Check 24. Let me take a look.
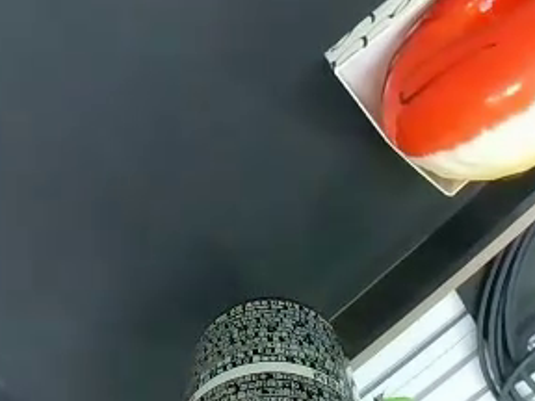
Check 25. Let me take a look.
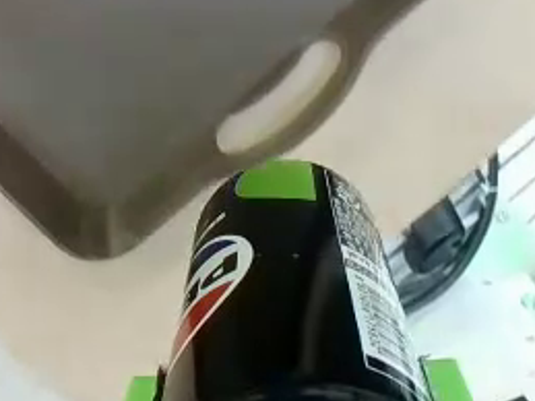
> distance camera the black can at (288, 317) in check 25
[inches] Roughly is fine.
5
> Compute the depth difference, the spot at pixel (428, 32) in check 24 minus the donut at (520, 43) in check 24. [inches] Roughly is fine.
1
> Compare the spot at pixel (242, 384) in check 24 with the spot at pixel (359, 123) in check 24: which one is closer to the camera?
spot at pixel (242, 384) in check 24
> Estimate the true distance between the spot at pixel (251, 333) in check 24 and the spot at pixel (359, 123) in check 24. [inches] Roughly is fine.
4
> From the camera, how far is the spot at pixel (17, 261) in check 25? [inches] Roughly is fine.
17
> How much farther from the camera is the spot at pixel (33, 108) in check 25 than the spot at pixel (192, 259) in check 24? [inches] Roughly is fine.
5
